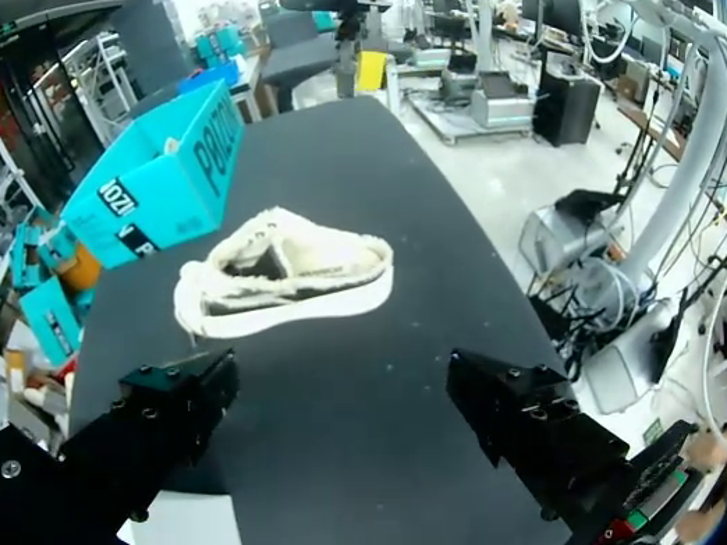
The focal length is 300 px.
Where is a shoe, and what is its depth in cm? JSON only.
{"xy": [284, 268], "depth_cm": 28.8}
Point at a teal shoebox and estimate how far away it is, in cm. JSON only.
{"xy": [155, 194], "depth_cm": 36.9}
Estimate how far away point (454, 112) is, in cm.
192.6
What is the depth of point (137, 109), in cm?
117.2
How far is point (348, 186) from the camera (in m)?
0.465
